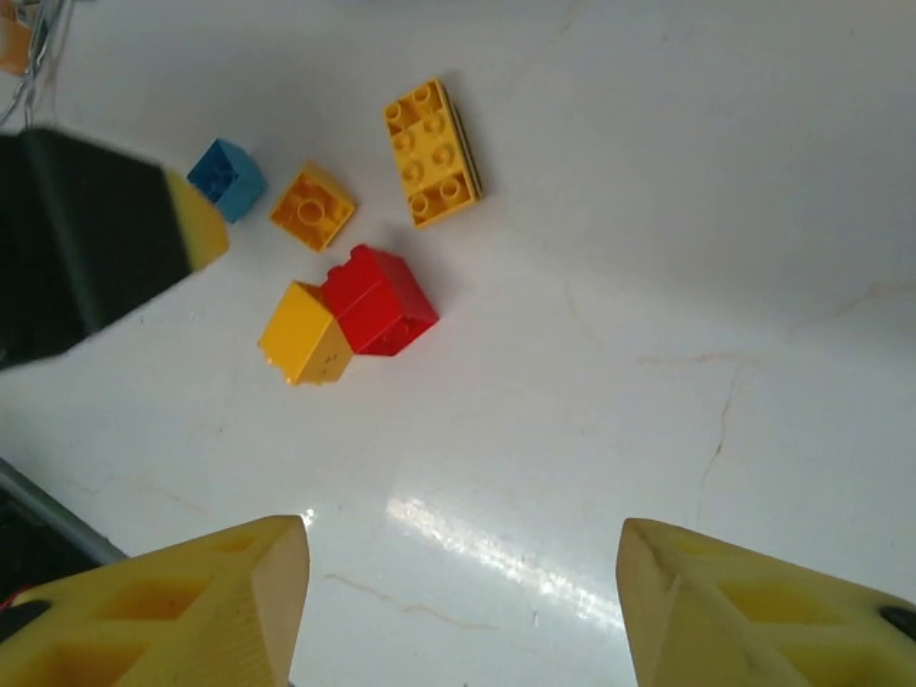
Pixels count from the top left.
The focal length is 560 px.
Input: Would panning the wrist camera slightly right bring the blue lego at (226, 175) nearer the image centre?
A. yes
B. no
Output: B. no
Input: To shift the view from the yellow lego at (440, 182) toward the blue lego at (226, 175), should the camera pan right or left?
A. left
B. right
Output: A. left
